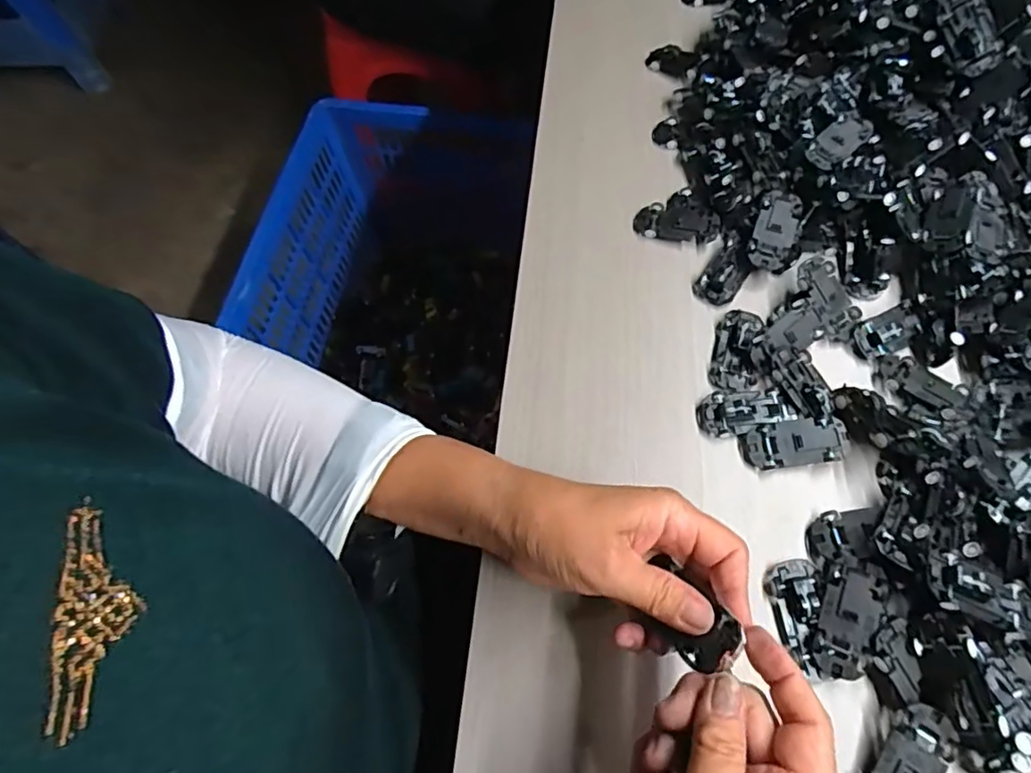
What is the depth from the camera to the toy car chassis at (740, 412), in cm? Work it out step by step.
Edge pixels: (696, 423), (795, 412)
Physical span across the view ~ 6.8 cm
Apparent span = sqrt((795 - 696)**2 + (423 - 412)**2) = 100 px
Focal length ~ 590 px
Distance from the camera = focal length * physical span / apparent span = 590 * 6.8 / 100 = 40.1 cm
